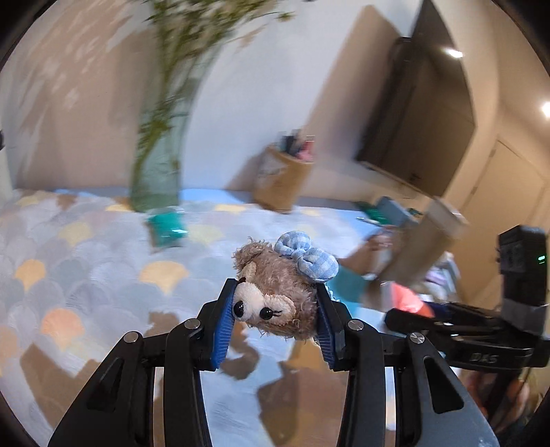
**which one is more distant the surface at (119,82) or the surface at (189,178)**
the surface at (189,178)

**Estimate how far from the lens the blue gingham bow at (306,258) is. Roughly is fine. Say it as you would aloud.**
twelve centimetres

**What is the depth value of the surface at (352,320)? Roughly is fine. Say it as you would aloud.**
eight centimetres

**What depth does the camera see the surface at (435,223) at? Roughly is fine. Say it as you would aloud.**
twenty-three centimetres

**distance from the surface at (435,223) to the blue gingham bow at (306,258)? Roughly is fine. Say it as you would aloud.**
twenty-three centimetres

